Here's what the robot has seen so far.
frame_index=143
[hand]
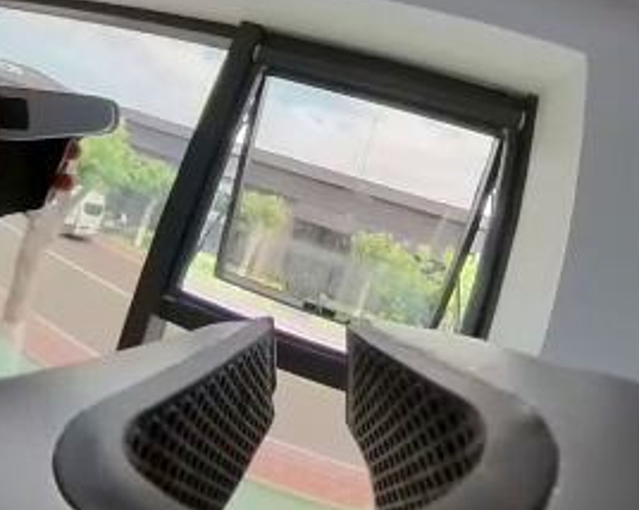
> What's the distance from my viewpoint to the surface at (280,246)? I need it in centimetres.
About 109.3 cm.
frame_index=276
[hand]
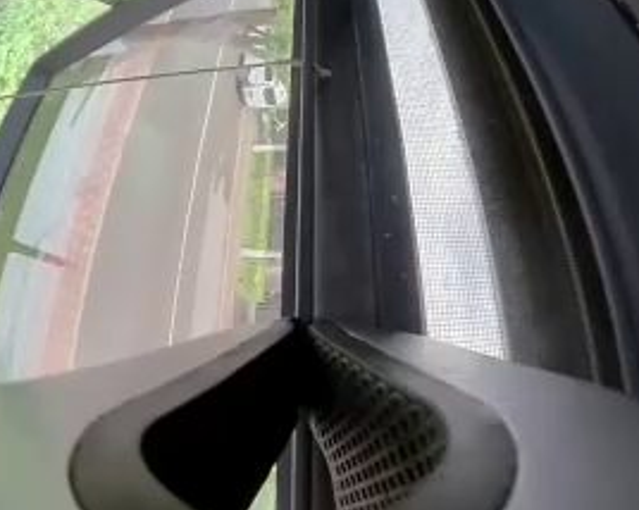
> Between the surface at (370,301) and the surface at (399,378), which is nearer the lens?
The surface at (399,378) is nearer.
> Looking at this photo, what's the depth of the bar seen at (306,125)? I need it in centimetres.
Depth: 13.2 cm.
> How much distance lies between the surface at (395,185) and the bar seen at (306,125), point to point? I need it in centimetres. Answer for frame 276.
Around 4.1 cm.
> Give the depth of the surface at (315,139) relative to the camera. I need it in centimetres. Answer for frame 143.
It's roughly 105.0 cm from the lens.
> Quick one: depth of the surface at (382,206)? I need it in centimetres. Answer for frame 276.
The surface at (382,206) sits about 12.7 cm away.
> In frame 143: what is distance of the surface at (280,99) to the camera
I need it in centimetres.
Approximately 102.4 cm.
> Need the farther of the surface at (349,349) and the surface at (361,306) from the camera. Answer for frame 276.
The surface at (361,306), I'd say.
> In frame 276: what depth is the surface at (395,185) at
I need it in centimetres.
Roughly 12.7 cm.
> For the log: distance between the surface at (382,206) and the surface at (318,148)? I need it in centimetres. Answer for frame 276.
My estimate is 3.3 cm.
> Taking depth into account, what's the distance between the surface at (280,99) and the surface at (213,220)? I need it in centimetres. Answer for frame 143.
~43.0 cm
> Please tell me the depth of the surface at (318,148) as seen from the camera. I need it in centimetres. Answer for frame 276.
Depth: 13.2 cm.
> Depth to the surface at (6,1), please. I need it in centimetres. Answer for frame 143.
The depth is 103.1 cm.
